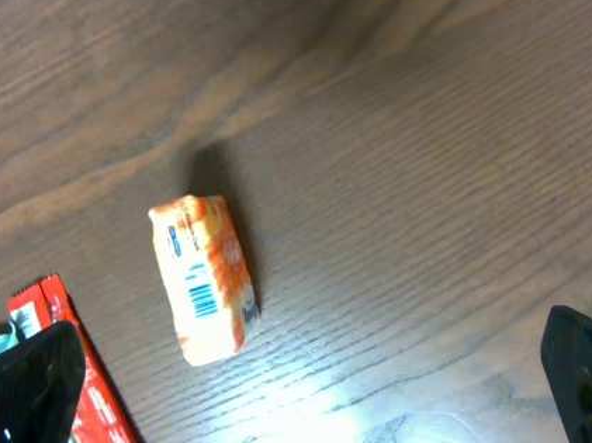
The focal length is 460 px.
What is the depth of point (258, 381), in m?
0.254
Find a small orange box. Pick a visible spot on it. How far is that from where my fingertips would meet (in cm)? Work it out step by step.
Where the fingertips would meet: pixel (301, 355), depth ≈ 9.5 cm
Small orange box: pixel (204, 277), depth ≈ 20.4 cm
Ahead = object depth − fingertip depth = 20.4 − 9.5 = 10.9 cm
Right of the fingertips ≈ -4.3 cm
Down from the fingertips ≈ 0.5 cm
Total distance = √(ahead² + right² + down²) = √(10.9² + (-4.3)² + 0.5²) = 11.7 cm
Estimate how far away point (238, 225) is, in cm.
25.6
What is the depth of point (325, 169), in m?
0.253
